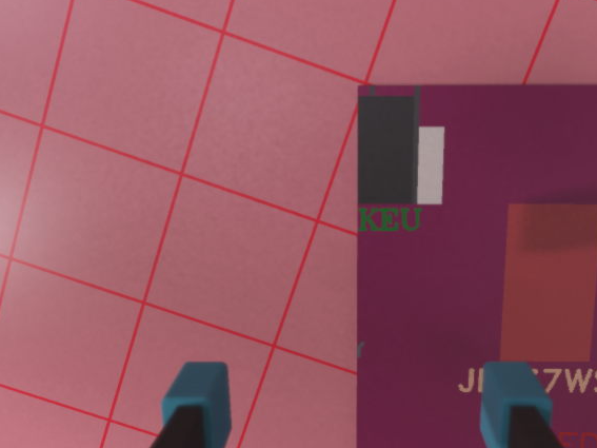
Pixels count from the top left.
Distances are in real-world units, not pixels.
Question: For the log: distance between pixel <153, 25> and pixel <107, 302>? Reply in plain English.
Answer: Best guess: 10.6 centimeters.

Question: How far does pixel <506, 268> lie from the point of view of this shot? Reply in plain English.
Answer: I'd say 20.0 centimeters.

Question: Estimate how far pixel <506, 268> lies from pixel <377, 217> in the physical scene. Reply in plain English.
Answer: They're about 5.3 centimeters apart.

